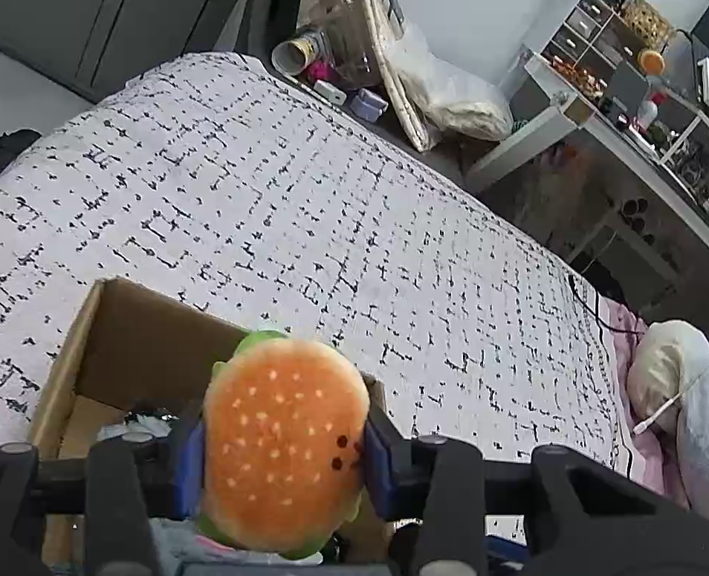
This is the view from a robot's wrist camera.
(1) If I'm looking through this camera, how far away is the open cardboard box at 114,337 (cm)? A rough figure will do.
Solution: 25cm
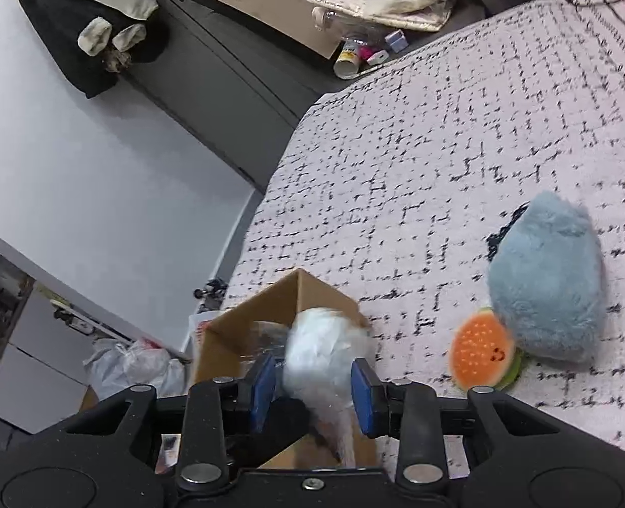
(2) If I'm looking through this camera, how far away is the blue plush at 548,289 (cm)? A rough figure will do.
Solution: 17cm
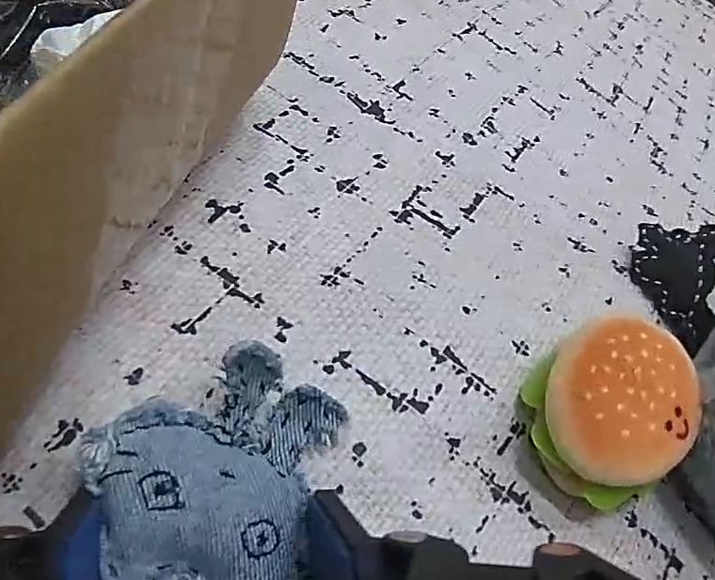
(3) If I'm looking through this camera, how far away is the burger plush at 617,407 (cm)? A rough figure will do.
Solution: 18cm
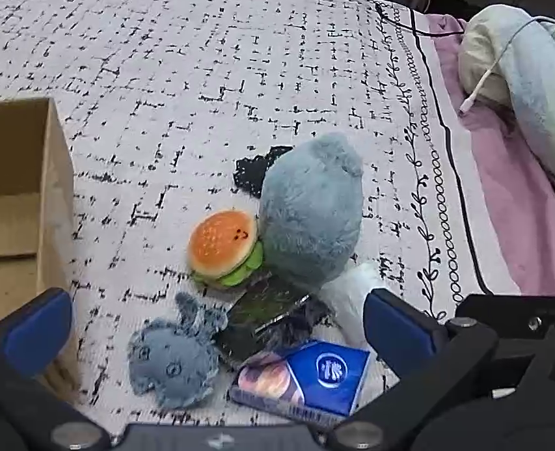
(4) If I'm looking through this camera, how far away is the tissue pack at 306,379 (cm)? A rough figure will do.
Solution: 27cm
